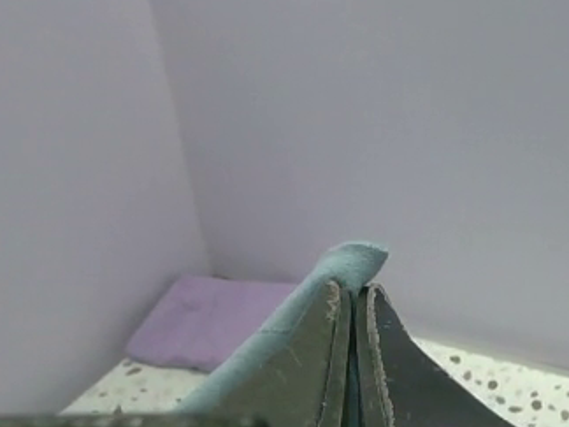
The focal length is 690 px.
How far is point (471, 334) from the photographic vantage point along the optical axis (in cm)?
107.3

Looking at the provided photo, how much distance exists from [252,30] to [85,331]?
54.8 centimetres

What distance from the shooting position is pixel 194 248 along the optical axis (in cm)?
134.4

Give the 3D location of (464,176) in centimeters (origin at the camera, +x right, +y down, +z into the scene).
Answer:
(25.1, -5.1, 94.6)

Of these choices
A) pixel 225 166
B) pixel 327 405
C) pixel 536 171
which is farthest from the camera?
pixel 225 166

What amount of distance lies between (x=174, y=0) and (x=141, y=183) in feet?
1.010

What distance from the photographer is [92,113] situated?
1098mm

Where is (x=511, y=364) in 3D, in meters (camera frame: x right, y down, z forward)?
(0.339, 0.226, 1.004)

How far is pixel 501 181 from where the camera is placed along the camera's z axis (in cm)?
91.6

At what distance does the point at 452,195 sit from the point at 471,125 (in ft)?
0.382

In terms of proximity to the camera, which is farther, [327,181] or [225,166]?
[225,166]

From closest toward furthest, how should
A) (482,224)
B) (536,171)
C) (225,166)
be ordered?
(536,171), (482,224), (225,166)

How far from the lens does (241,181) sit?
1217mm

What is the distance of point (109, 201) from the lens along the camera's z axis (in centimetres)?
115.7

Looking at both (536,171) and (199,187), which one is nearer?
(536,171)

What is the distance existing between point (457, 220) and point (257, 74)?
38.1 centimetres

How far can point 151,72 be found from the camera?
3.873ft

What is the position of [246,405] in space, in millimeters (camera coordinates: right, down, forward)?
(-4, 22, 80)

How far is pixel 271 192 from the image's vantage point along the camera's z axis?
118.6cm

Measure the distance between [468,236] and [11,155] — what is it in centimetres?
65.5

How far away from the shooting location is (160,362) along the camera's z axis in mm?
1154

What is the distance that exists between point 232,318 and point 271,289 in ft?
0.319

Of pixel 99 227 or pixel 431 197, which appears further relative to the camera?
pixel 99 227
